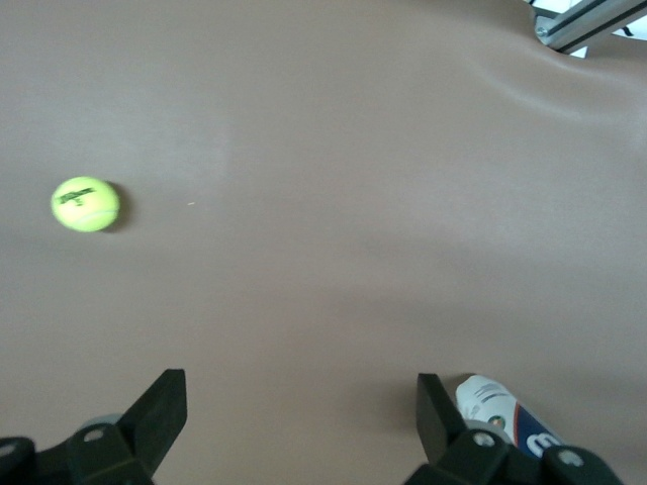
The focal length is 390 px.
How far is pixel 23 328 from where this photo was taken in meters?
0.534

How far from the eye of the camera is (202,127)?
519 millimetres

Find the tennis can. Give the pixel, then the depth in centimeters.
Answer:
[505, 414], 48.3 centimeters

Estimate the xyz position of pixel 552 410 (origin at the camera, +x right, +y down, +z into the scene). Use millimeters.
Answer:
(357, 259, 614)

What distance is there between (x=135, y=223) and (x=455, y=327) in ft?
1.569

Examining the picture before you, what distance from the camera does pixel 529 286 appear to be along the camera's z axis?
0.584 m

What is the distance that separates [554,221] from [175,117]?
555mm

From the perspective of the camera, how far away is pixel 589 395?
616 mm

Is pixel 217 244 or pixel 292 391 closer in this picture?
pixel 217 244

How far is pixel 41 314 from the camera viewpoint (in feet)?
1.751

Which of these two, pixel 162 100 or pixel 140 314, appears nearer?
pixel 162 100

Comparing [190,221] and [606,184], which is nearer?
[190,221]

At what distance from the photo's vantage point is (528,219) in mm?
570

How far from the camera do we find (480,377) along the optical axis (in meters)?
0.586

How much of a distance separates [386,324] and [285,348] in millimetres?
151

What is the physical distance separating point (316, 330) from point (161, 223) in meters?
0.263

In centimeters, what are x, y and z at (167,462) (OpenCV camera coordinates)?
(-23.5, 31.8, 57.3)

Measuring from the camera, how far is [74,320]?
53.8 cm
